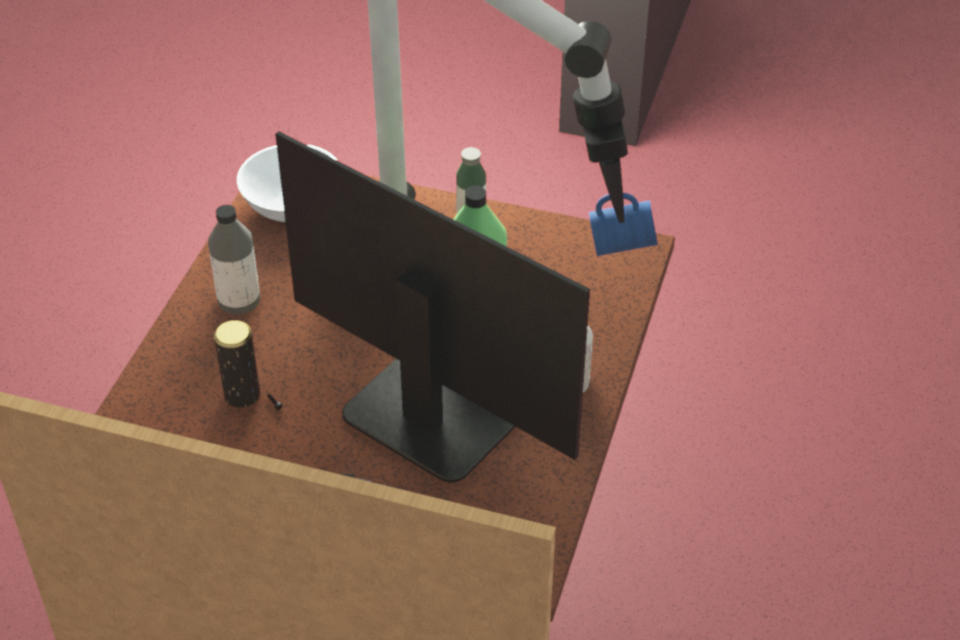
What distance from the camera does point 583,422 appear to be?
223.1cm

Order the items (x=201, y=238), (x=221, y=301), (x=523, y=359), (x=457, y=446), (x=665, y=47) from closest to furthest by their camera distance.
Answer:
(x=523, y=359)
(x=457, y=446)
(x=221, y=301)
(x=201, y=238)
(x=665, y=47)

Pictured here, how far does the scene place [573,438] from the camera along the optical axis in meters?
2.037

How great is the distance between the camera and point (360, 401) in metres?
2.246

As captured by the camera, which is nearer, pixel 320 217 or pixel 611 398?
pixel 320 217

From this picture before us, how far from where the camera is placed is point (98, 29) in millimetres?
4073

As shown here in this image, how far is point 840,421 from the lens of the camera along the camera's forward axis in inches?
121.88

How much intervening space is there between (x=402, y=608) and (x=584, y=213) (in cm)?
173.6

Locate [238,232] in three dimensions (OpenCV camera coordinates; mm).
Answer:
(-360, -130, 2298)

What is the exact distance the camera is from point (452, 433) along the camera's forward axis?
7.226 feet

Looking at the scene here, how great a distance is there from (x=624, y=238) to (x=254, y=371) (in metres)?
0.579

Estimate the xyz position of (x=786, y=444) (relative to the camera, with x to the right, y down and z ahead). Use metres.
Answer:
(0.607, 0.247, 3.052)

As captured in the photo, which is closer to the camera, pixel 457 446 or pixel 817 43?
pixel 457 446

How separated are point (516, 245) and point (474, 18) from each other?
174.9 cm

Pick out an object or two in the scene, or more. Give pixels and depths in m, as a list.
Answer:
- monitor (434,318): 2.052 m
- mug (624,232): 2.293 m

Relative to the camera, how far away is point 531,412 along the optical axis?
2063 mm

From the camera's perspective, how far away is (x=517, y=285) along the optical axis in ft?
6.306

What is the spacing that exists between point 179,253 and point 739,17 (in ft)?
5.434
